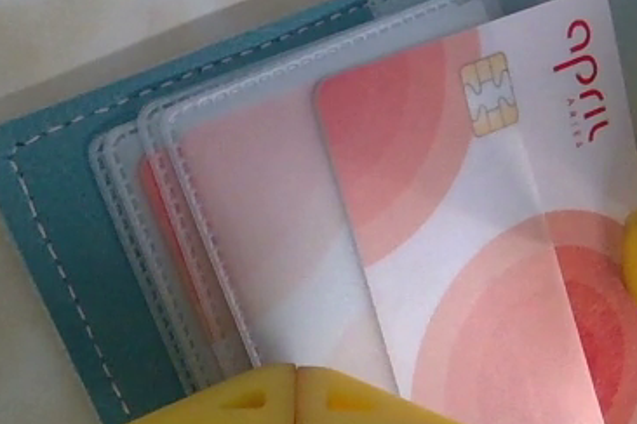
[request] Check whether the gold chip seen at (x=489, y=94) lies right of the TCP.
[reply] yes
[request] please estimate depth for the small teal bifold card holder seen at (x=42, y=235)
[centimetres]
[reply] ~8.6 cm
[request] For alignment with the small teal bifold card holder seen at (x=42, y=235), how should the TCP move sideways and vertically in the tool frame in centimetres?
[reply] 3.2 cm left / 2.5 cm up
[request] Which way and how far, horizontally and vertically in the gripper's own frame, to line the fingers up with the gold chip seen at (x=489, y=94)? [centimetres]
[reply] 2.9 cm right / 3.5 cm up
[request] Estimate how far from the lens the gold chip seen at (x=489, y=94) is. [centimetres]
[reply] ~10.3 cm
